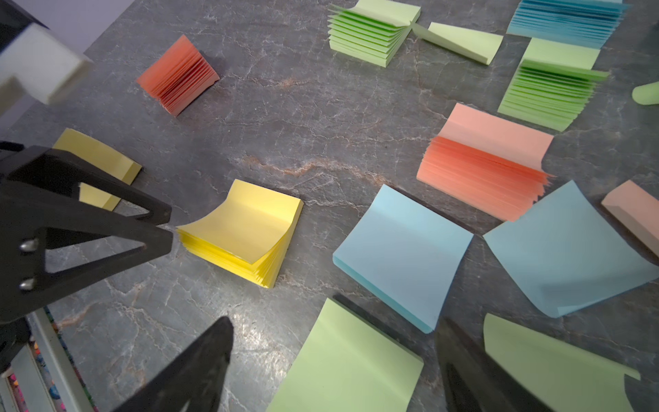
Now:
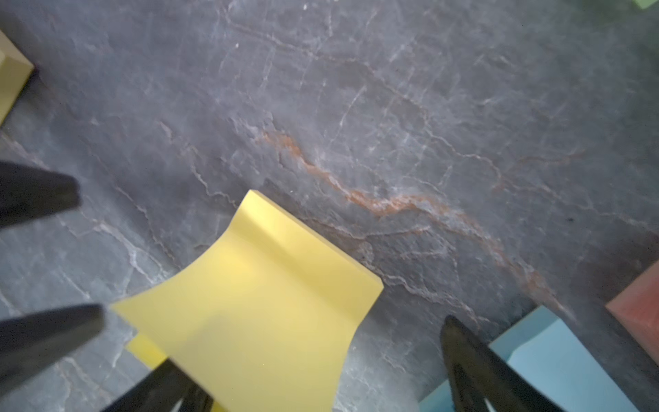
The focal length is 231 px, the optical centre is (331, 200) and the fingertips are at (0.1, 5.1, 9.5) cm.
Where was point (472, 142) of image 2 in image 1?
[333, 132]
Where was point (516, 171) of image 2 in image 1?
[355, 136]
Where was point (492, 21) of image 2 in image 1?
[329, 89]
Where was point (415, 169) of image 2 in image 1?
[311, 150]
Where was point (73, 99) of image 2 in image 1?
[157, 174]
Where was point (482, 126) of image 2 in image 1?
[336, 125]
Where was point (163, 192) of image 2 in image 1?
[196, 200]
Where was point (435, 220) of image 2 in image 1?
[324, 168]
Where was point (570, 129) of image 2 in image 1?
[373, 114]
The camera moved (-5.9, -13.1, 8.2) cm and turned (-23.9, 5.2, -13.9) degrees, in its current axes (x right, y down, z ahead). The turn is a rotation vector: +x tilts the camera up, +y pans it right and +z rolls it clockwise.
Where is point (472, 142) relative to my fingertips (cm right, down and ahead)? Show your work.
Match in image 1: (333, 132)
Lens distortion: small
With the camera's turn undone = (333, 132) rotated by (23.9, -5.2, 13.9) degrees = (344, 6)
Disparity in y = 6 - 142 = -136 px
Pixels from centre = 6 - 200 = -194 px
Depth = (focal length * move down - pixels from centre * move ahead) / disparity = (231 * (-13.1) - (-194) * 8.2) / (-136) = (-3026.1 - (-1590.8)) / (-136) = -1435.3 / (-136) = 10.6 cm
Right of the camera ≈ 6.5 cm
Down from the camera ≈ -2.5 cm
From the fingertips = (right, down, depth) - fingertips = (6.5, -2.5, 10.6) - (0.1, 5.1, 9.5) = (6.4, -7.6, 1.1) cm
Between the fingers? no
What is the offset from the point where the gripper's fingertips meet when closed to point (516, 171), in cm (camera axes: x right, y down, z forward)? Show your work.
Match in image 1: (355, 136)
Lens distortion: small
With the camera's turn undone = (355, 136) rotated by (23.9, -5.2, 13.9) degrees = (368, 21)
Disparity in y = 21 - 171 = -150 px
Pixels from centre = 21 - 200 = -179 px
Depth = (focal length * move down - pixels from centre * move ahead) / disparity = (231 * (-13.1) - (-179) * 8.2) / (-150) = (-3026.1 - (-1467.8)) / (-150) = -1558.3 / (-150) = 10.4 cm
Right of the camera = (x - centre x) * depth / focal length = (516 - 331) * 10.4 / 231 = 8.3 cm
Down from the camera = (y - centre y) * depth / focal length = (171 - 200) * 10.4 / 231 = -1.3 cm
From the fingertips = (right, down, depth) - fingertips = (8.3, -1.3, 10.4) - (0.1, 5.1, 9.5) = (8.2, -6.4, 0.9) cm
Between the fingers? no
